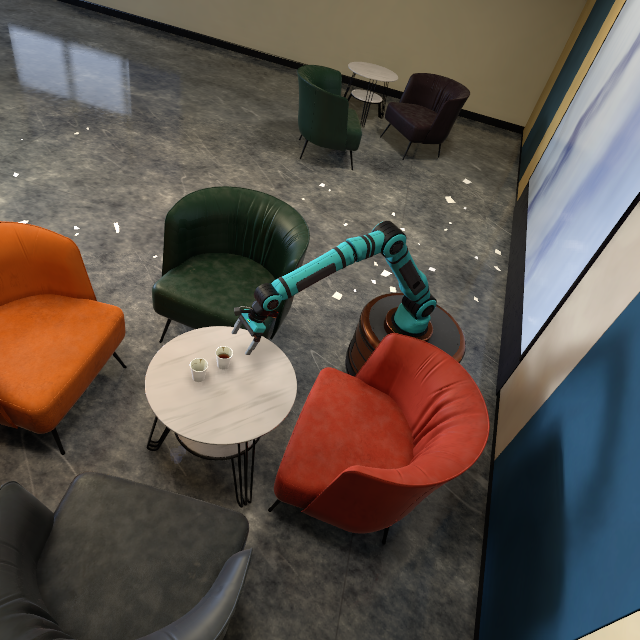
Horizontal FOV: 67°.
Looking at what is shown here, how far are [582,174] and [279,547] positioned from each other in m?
2.805

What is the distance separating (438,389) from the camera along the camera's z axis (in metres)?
2.004

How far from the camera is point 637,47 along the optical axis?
115.81 inches

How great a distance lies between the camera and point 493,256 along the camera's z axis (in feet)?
13.697

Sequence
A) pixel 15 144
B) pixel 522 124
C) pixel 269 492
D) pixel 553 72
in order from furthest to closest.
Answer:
1. pixel 522 124
2. pixel 553 72
3. pixel 15 144
4. pixel 269 492

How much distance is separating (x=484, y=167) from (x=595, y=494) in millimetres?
4842

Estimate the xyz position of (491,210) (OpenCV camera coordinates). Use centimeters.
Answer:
(172.8, -110.3, 482.2)

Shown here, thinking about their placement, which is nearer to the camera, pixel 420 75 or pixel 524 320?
pixel 524 320

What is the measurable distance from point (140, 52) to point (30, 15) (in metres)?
1.614

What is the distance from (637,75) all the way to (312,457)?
9.169 feet

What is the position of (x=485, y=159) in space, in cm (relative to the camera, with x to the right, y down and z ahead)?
(200.5, -194.4, 579.6)

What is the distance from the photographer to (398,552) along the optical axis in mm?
2139

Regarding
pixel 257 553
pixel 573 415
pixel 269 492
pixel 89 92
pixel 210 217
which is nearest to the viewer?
pixel 573 415

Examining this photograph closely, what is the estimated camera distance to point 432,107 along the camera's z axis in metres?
5.442

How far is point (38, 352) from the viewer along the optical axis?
2.030 metres

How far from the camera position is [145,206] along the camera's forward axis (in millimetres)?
3666

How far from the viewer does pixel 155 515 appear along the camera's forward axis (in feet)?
5.428

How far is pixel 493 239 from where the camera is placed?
14.421 ft

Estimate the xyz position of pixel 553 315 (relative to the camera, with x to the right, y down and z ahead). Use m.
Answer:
(1.221, -0.024, 2.501)

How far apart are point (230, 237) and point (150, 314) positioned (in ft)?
2.244

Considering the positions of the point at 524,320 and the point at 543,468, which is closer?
the point at 543,468

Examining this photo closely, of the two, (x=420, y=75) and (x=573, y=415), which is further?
(x=420, y=75)

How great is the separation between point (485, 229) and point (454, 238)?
0.450m
